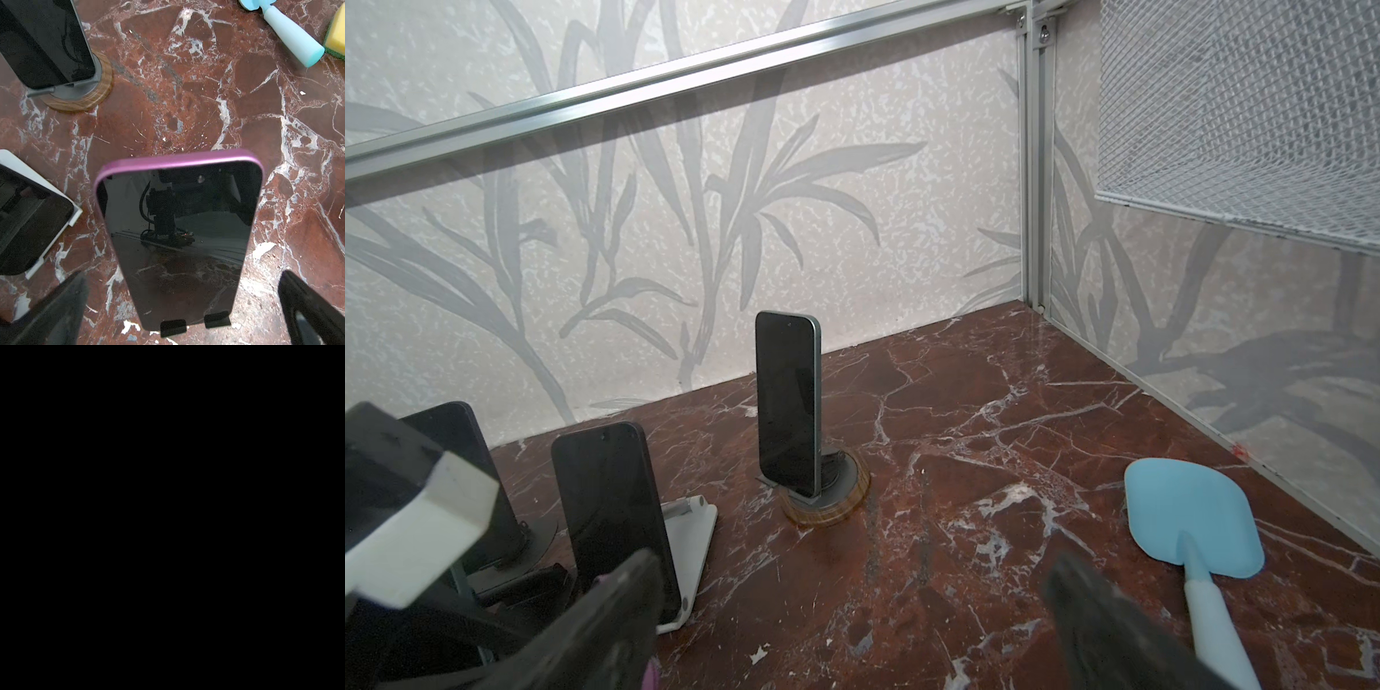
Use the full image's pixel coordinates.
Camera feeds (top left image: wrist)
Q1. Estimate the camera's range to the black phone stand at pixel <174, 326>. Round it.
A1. It's about 0.15m away.

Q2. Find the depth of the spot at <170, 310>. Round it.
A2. Its depth is about 0.14m.

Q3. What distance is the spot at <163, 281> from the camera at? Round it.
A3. About 0.12m from the camera.

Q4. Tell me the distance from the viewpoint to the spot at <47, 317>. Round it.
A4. The depth is 0.07m.

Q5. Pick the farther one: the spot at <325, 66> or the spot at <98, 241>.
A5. The spot at <325, 66> is further.

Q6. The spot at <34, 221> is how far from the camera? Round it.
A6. About 0.17m.

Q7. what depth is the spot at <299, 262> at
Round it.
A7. Roughly 0.20m from the viewpoint.

